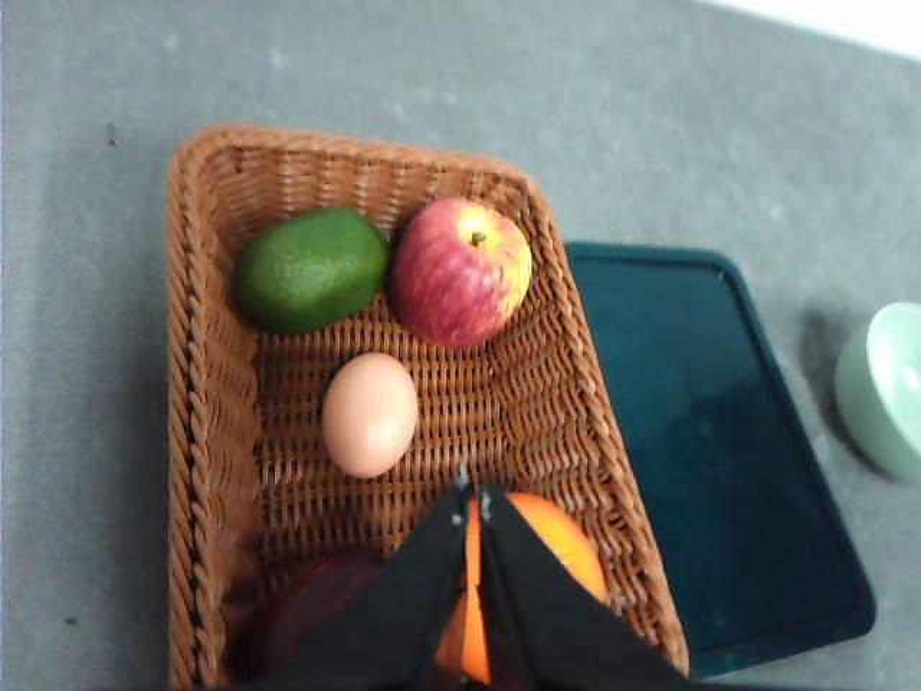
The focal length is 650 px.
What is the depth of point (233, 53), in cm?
42.8
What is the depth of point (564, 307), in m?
0.349
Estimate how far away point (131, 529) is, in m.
0.283
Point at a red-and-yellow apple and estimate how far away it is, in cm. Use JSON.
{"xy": [461, 271], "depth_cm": 31.3}
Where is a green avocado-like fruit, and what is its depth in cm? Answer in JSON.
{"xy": [312, 265], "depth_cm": 30.1}
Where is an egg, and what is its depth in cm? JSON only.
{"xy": [370, 413], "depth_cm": 29.4}
